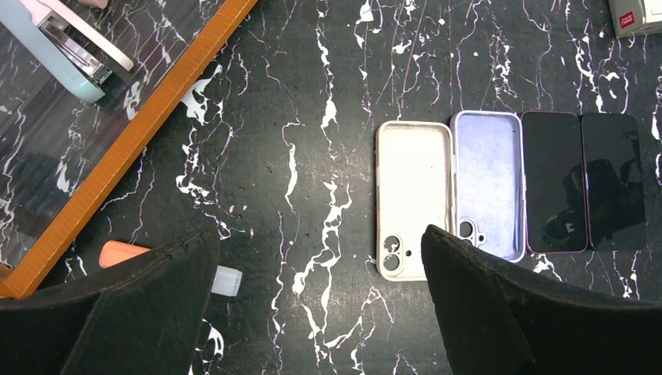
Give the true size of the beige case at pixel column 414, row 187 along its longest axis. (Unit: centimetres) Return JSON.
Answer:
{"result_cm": 15.4}
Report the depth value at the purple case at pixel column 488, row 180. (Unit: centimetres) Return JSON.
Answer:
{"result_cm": 33.8}
